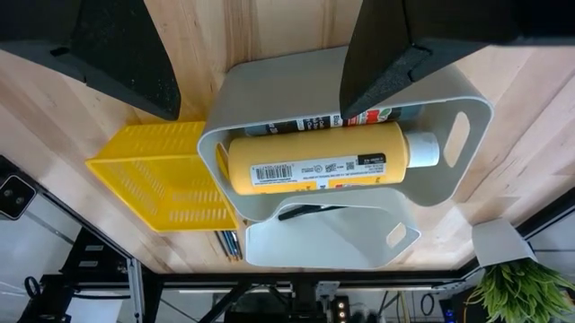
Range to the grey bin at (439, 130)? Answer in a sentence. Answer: It's about 237 millimetres away.
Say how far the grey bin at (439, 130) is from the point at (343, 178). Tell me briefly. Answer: approx 91 millimetres
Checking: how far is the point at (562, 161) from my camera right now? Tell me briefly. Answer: Somewhere near 350 millimetres.
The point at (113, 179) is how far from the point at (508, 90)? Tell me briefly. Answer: 387 millimetres
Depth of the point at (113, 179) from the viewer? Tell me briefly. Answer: Depth: 290 millimetres.
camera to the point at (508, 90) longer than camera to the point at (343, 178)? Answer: Yes.
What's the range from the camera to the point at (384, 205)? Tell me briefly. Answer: Roughly 327 millimetres.
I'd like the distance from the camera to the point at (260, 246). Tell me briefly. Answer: Estimated at 403 millimetres.
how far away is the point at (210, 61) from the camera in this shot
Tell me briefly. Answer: Around 241 millimetres.
